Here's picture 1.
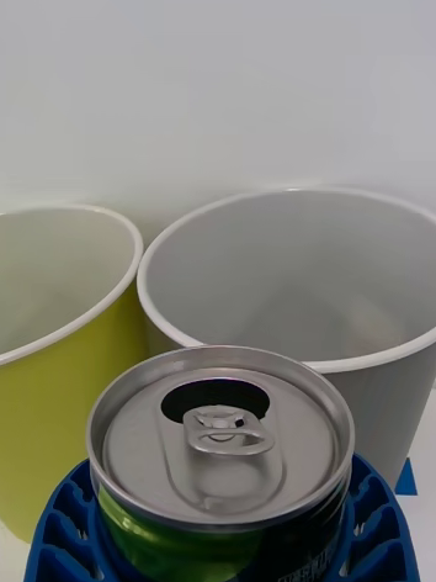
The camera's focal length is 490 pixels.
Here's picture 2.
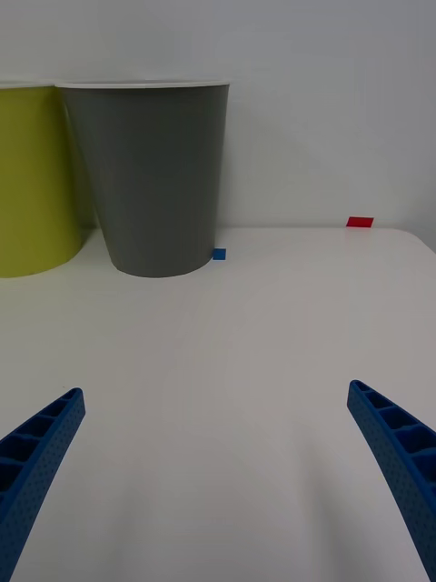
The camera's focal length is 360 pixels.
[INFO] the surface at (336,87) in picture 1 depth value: 34.5 centimeters
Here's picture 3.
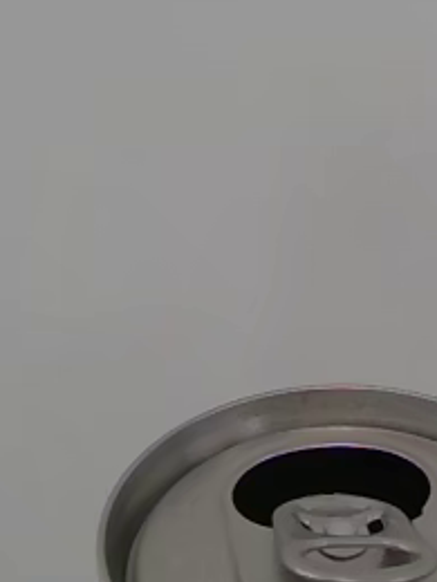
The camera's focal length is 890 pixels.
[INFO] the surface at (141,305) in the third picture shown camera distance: 22.5 centimeters
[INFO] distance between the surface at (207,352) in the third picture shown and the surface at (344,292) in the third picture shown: 3.8 centimeters
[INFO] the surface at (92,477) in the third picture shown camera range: 24.2 centimeters
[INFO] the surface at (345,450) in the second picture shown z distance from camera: 26.0 centimeters
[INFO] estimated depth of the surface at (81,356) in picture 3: 23.0 centimeters
